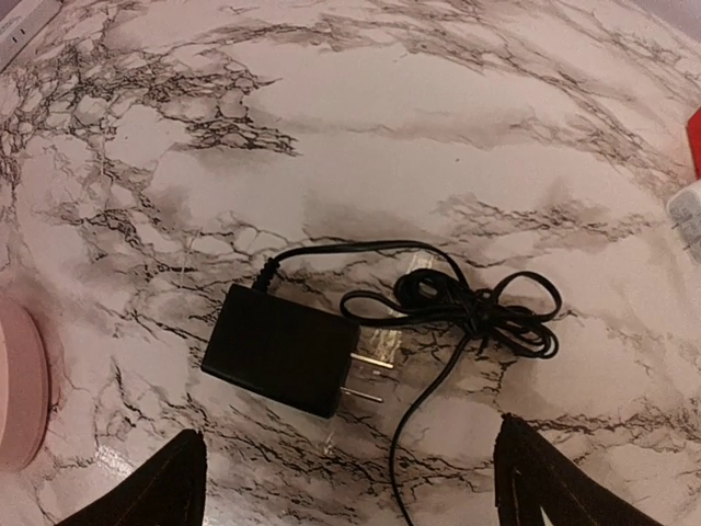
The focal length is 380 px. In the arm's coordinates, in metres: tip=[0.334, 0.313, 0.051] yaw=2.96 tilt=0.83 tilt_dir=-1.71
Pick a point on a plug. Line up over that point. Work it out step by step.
Plug: pixel (283, 349)
Where the gripper would land: (350, 436)
Offset right in the image ≈ -0.021 m
Offset up in the image ≈ 0.033 m
Image right, in the arm's axes = (cos(yaw), sin(yaw)) = (cos(2.96), sin(2.96)) = (-0.984, 0.181)
Image up, in the arm's axes = (-sin(yaw), cos(yaw)) = (-0.181, -0.984)
Move = offset right × image right + offset up × image up = -0.021 × (-0.984, 0.181) + 0.033 × (-0.181, -0.984) = (0.015, -0.036) m
New position = tip + move = (0.334, 0.313) + (0.015, -0.036) = (0.349, 0.277) m
Length of the move = √(0.015² + (-0.036)²) = 0.039 m
Lined up already (within 0.02 m)? 0.039 ≥ 0.02, so no
